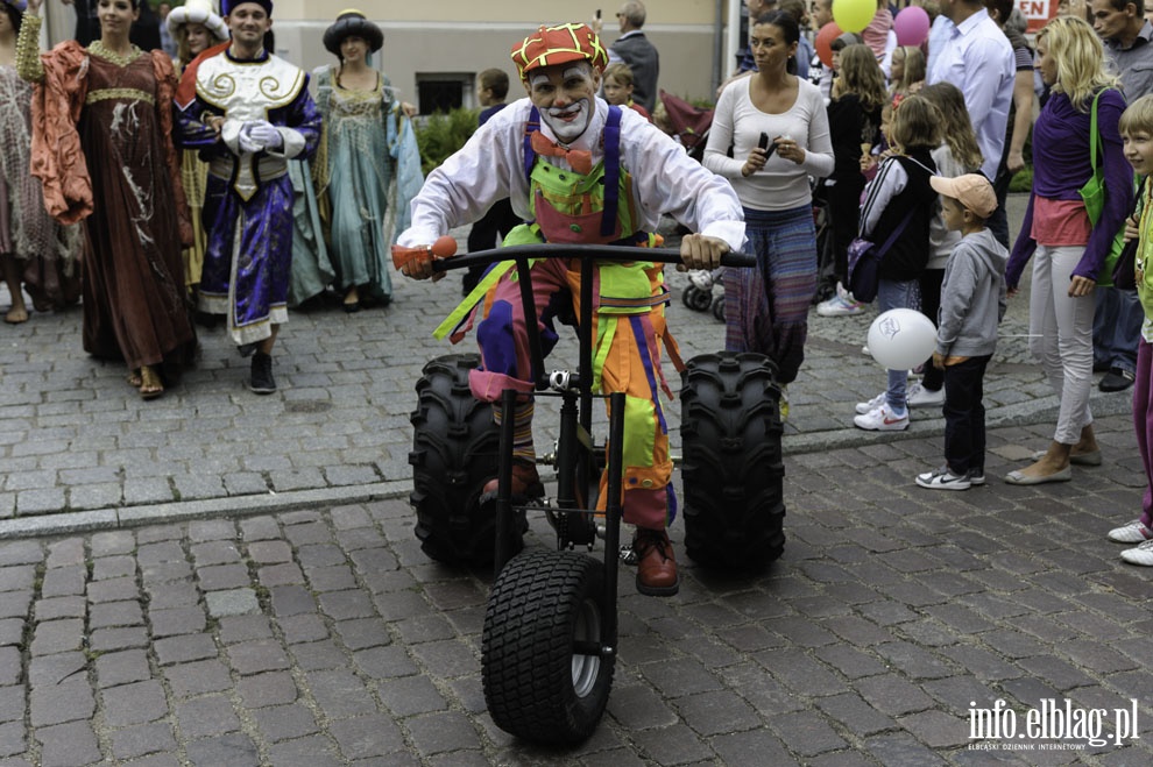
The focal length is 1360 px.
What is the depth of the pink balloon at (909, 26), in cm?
1103.9
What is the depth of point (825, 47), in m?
10.359
